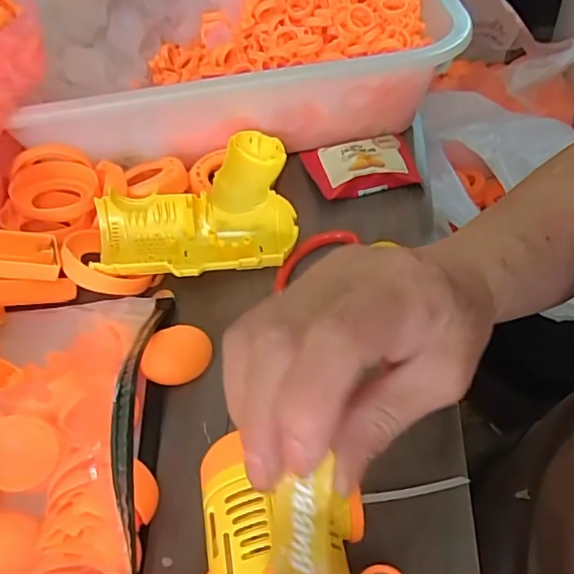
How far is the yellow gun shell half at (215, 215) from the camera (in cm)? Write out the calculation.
Endpoints: (95, 206), (293, 206)
Actual size ~ 14.2 cm
Size in pixels = 293 - 95 = 198 px
Focal length ~ 560 px
Depth = focal length * actual size / size in pixels = 560 * 14.2 / 198 = 40.2 cm
